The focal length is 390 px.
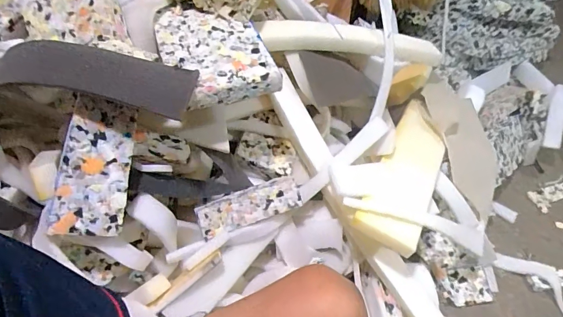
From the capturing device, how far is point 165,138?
0.64m

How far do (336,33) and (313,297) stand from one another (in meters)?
0.54

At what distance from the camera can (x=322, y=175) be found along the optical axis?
2.444 ft

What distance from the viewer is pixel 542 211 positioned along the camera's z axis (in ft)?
3.61

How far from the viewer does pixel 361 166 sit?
2.449 ft

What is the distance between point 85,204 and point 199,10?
1.231ft

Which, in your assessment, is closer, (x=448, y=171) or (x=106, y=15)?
(x=106, y=15)

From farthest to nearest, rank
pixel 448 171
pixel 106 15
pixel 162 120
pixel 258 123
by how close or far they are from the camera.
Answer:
pixel 448 171 → pixel 258 123 → pixel 162 120 → pixel 106 15

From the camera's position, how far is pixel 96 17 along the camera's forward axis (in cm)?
60.9

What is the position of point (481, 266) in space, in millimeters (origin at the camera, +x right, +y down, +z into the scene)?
(454, 245, 908)

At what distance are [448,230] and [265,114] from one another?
1.349 feet

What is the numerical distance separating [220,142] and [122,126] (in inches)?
6.39

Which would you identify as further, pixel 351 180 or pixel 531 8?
pixel 531 8

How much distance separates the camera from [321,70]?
82.5cm

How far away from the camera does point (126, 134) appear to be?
0.58 metres

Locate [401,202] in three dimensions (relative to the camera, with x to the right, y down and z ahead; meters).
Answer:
(0.212, 0.079, 0.704)

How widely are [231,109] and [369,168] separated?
0.29 meters

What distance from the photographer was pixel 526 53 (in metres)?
1.52

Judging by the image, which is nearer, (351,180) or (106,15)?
(106,15)

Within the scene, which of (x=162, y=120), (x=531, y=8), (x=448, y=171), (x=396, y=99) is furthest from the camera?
(x=531, y=8)

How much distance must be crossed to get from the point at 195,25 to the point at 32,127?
0.35m

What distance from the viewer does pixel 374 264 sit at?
2.416 ft

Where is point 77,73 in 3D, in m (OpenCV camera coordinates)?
(-0.297, -0.124, 0.567)
